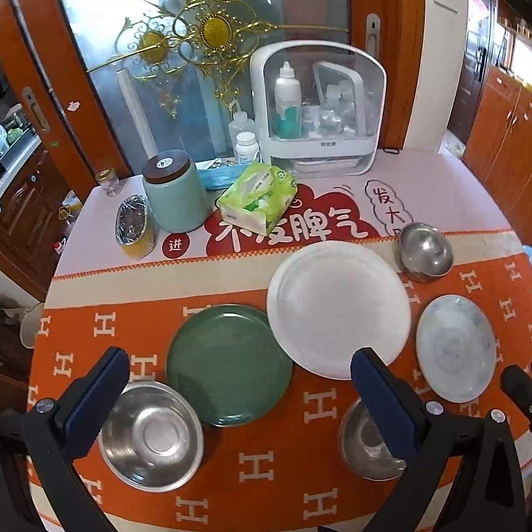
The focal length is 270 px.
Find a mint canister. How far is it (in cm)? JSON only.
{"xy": [177, 197], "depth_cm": 43.6}
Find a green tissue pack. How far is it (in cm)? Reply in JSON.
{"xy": [256, 201], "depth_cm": 44.6}
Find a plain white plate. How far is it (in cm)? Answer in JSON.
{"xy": [336, 300], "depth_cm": 38.9}
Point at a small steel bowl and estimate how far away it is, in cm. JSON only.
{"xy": [151, 435], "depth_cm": 31.7}
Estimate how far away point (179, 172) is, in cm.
40.9
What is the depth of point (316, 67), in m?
0.37
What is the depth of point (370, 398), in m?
0.09
